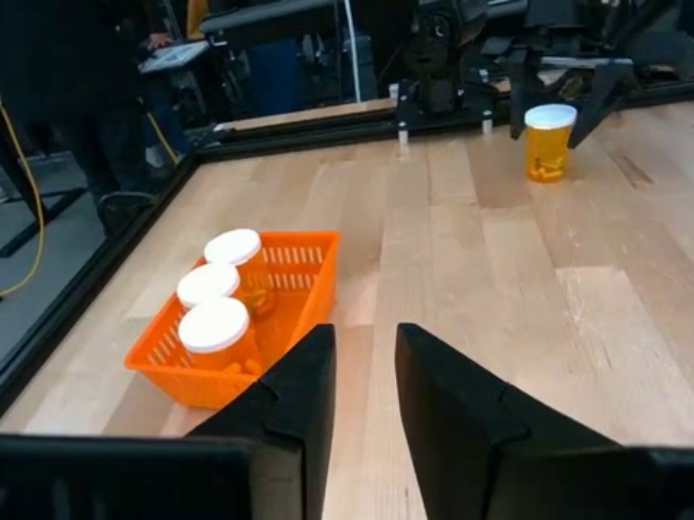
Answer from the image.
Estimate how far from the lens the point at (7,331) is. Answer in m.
1.78 metres
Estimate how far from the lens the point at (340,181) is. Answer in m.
0.57 metres
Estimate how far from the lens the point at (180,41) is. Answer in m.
2.00 metres
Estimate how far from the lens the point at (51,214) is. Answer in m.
2.62 metres
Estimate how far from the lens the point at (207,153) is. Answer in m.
0.69 metres
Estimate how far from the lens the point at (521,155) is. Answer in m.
0.55 metres
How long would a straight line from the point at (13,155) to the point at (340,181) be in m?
2.46 metres
